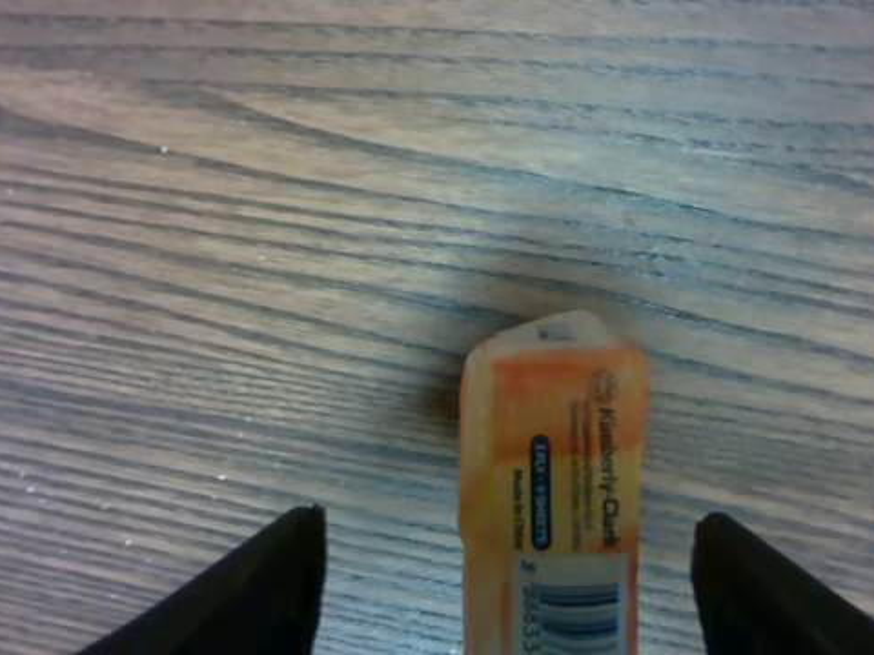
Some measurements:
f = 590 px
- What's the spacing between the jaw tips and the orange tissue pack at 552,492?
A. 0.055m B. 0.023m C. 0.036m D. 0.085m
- B
